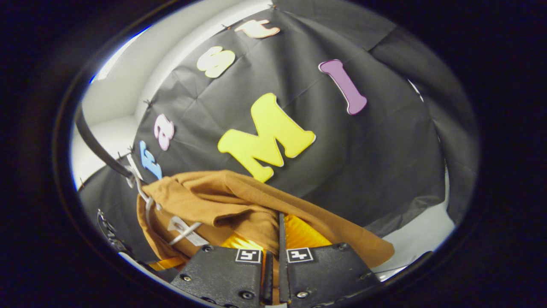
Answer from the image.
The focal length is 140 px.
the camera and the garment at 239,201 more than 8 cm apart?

Yes

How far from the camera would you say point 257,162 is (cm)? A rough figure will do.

Around 60 cm

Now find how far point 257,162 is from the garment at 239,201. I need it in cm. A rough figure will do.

Around 46 cm

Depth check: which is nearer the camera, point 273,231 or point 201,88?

Point 273,231

